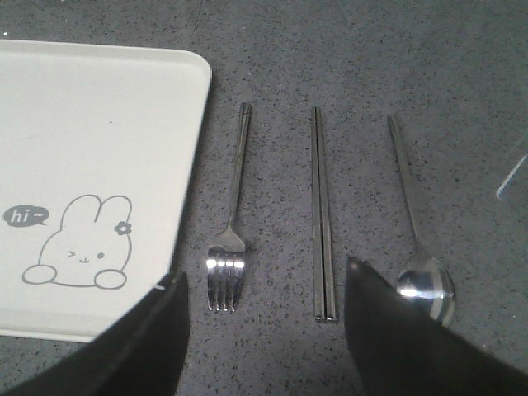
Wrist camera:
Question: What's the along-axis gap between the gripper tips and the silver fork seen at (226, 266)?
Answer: 13.8 centimetres

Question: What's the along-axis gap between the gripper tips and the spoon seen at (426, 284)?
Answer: 13.1 centimetres

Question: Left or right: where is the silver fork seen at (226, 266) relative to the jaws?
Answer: left

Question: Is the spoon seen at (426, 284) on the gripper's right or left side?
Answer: right

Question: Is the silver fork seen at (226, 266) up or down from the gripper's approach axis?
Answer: down

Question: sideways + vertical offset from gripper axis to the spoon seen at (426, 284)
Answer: 10.4 centimetres to the right, 8.2 centimetres down

